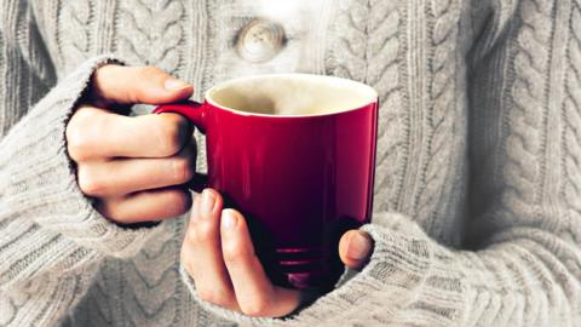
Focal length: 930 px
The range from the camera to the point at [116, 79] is 48.5 cm.
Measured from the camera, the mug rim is 48.8 cm away.
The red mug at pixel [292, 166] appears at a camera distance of 43.6 cm.
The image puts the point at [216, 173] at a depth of 45.8 cm.
